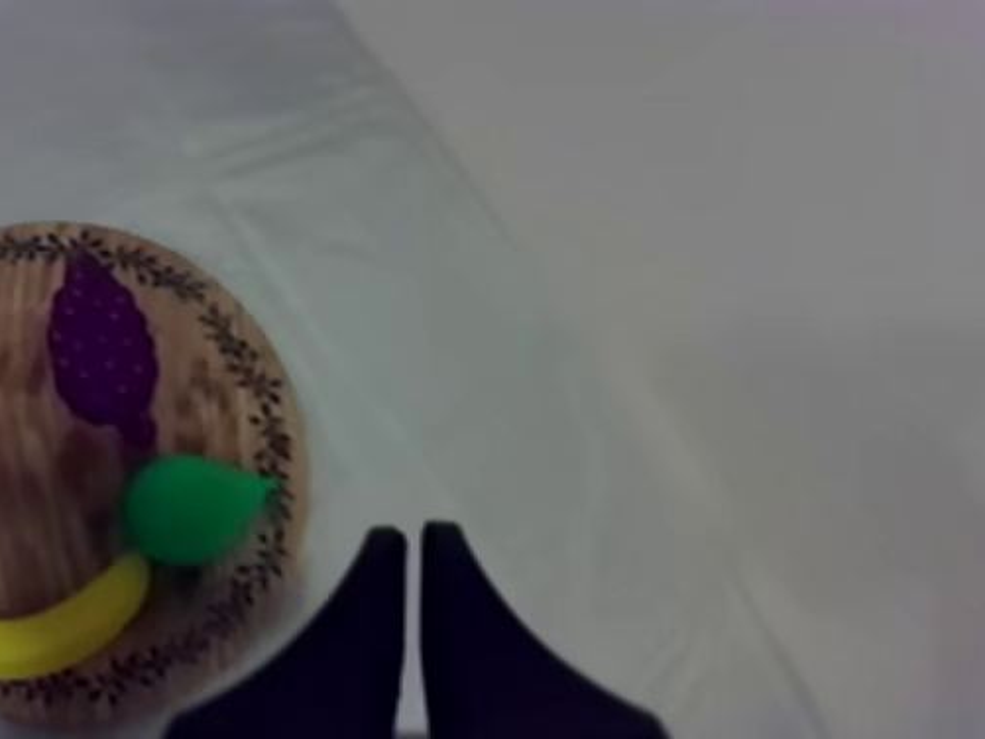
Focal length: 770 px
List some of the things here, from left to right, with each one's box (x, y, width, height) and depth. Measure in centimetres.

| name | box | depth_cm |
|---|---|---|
| purple toy grapes | [47, 252, 112, 196] | 39.4 |
| green toy fruit | [124, 456, 151, 110] | 38.1 |

